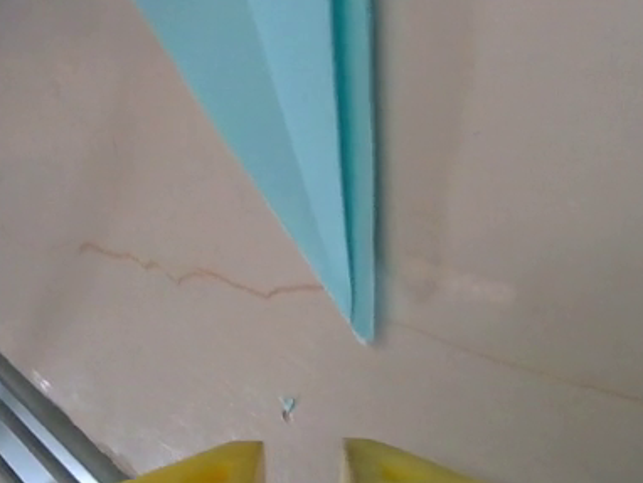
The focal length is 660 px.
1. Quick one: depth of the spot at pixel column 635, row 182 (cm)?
8.7
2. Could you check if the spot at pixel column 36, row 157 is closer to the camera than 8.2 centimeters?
no
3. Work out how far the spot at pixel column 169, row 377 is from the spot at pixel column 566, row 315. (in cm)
10.9
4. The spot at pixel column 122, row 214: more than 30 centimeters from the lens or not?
no
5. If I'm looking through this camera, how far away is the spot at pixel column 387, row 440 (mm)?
124
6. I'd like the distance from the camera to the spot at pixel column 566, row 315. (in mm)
97
